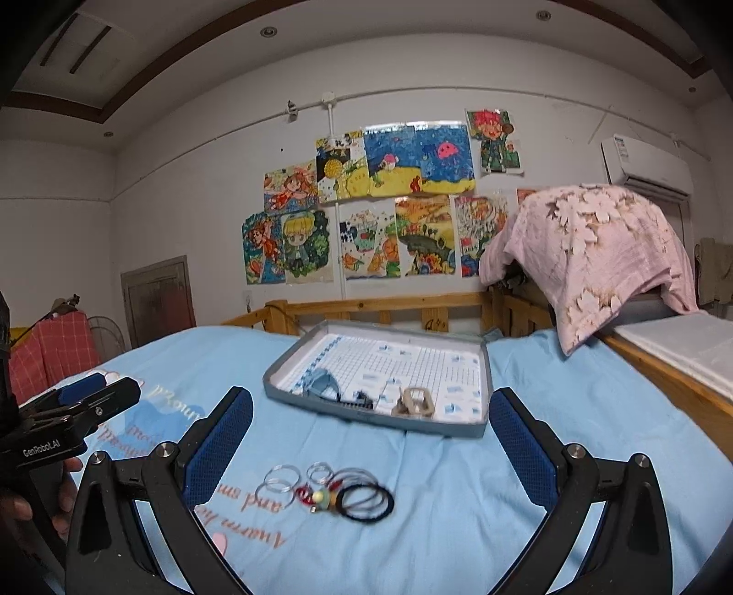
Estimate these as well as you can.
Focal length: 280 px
How far is the wooden bed rail at (390,307) away from the pink cloth at (596,256) (m)?
Answer:
Straight line: 0.931 m.
Compute the depth of point (207,203) in camera coordinates. (in m)
Answer:
Approximately 1.389 m.
Taking 0.28 m as the threshold, is point (559,249) beyond it from the camera? Yes or no?
Answer:
yes
What is the distance between the camera and the pale bead at (318,495) (m)?
Answer:
About 0.232 m from the camera.
What's the range from the camera to point (319,148) (m)?
Answer:
It's roughly 1.230 m from the lens.
what is distance of point (307,185) to the camera
(in m)
Answer:
I'd estimate 1.273 m.
What's the depth of the pink cloth at (596,256) in this frame (m)?
Answer:
Estimated at 0.409 m.
I'm wondering how far the beige buckle at (414,405) is from the pale bead at (318,495). (in m)
Answer:
approx 0.181 m
